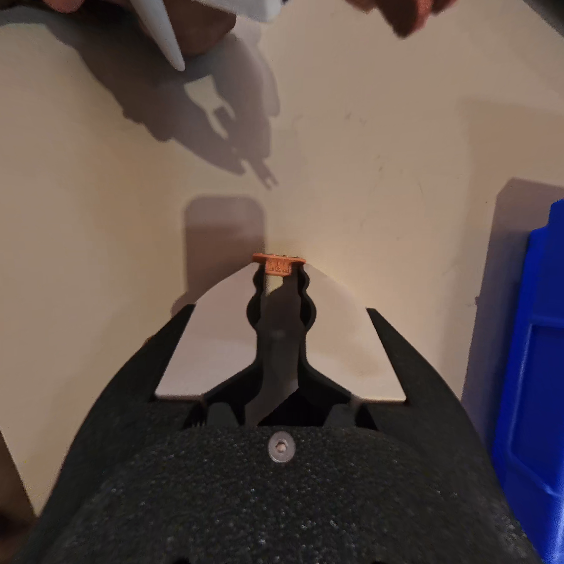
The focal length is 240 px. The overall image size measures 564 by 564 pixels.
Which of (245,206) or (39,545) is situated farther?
(245,206)

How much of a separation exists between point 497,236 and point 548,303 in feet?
0.172

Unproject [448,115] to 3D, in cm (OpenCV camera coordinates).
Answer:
(10.5, -10.5, 14.9)

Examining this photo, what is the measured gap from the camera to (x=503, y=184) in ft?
0.499

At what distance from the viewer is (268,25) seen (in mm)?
143

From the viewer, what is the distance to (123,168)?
0.142m

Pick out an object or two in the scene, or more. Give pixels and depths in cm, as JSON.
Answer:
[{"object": "beige tabletop", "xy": [381, 137], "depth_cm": 14.8}, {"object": "flat orange-brown toy plate", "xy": [278, 263], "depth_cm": 14.0}]

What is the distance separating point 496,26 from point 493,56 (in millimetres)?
18

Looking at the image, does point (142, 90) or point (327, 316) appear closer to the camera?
point (327, 316)

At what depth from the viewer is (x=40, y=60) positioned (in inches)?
5.42

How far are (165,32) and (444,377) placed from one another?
20.9cm

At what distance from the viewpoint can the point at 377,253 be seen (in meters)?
0.151

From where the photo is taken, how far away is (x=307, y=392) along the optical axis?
0.247 feet

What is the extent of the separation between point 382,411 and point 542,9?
262mm

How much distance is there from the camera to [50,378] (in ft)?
0.471

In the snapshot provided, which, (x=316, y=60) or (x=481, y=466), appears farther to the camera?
(x=316, y=60)

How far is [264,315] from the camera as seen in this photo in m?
0.149

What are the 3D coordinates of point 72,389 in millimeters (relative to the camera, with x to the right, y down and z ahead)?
(-128, 65, 144)
